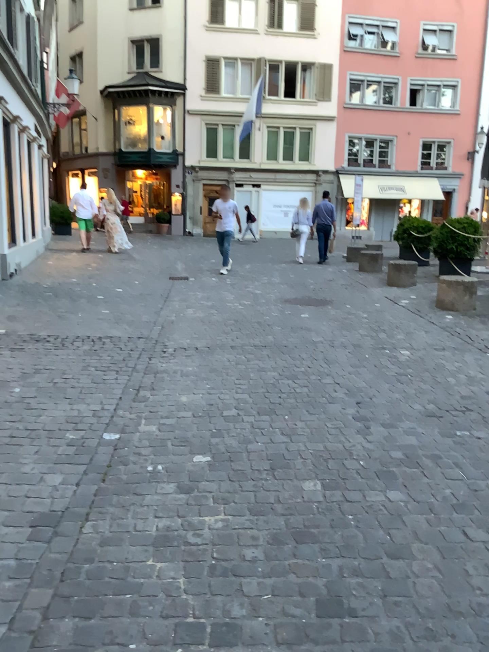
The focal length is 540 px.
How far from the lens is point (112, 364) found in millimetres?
4379

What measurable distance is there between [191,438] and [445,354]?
9.51ft

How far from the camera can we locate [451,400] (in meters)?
3.75

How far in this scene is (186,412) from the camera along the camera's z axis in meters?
3.43

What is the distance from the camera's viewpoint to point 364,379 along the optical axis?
414cm

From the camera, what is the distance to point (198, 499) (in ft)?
7.90

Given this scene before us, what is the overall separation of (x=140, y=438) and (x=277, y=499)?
38.9 inches

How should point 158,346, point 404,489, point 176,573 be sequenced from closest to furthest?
point 176,573 → point 404,489 → point 158,346

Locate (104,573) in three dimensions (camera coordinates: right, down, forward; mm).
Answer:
(-493, 902, 1926)

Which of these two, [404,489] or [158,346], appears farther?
[158,346]

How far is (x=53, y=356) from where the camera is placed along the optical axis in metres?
4.53

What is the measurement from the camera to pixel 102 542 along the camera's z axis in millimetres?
2098

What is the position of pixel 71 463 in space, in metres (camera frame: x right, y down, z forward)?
(-0.87, 0.73, 2.73)

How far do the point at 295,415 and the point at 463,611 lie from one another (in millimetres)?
1721

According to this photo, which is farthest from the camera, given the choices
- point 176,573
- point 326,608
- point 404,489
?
point 404,489

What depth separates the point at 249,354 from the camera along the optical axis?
4.75m

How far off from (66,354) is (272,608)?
3333 mm

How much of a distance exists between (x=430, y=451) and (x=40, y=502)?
1974 millimetres

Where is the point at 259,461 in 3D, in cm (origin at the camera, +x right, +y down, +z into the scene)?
(8, 73, 278)

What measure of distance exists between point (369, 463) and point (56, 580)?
1.57 m

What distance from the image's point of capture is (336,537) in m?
2.13
